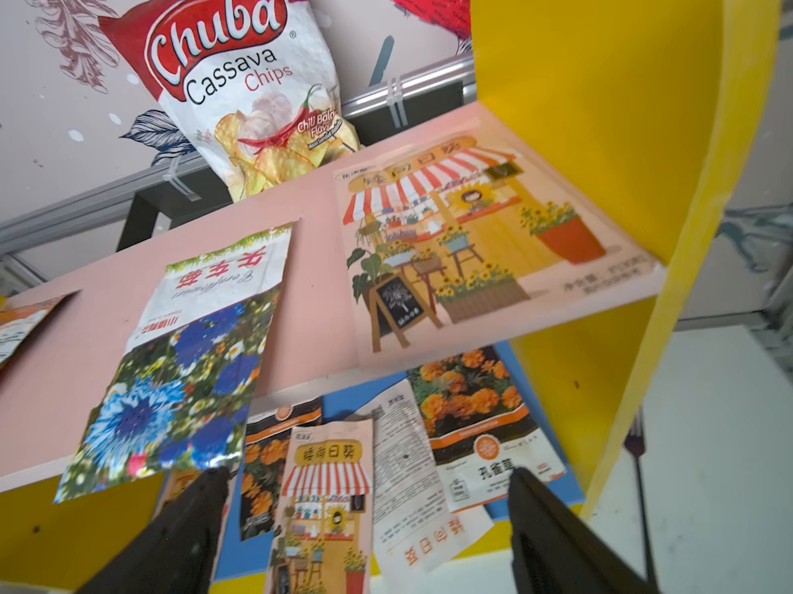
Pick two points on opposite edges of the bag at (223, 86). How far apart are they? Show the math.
Real size ≈ 16.2 cm
Edges: (165, 110), (325, 45)
Size in pixels = sqrt((325 - 165)^2 + (110 - 45)^2) = 173 px
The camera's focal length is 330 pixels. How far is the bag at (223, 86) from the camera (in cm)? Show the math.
Distance = focal length * real size / size in pixels = 330 * 16.2 / 173 = 30.9 cm
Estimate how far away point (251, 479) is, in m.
0.411
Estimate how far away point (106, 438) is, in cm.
15.7
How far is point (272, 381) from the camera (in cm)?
15.1
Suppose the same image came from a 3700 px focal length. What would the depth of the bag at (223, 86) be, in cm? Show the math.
Distance = focal length * real size / size in pixels = 3700 * 16.2 / 173 = 346.5 cm
